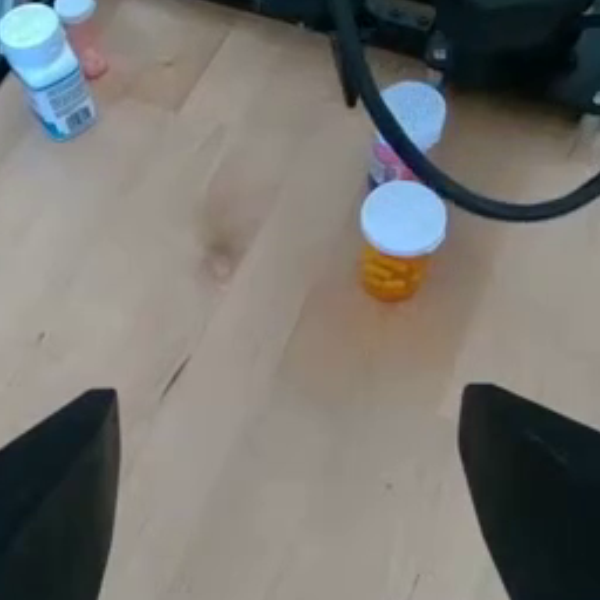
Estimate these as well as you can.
Is the white cap located at (404, 212) narrower than 0.061 m or not?
=> yes
which way should the white cap located at (404, 212) move sideways to be horizontally centered in the image? one word please.
=> left
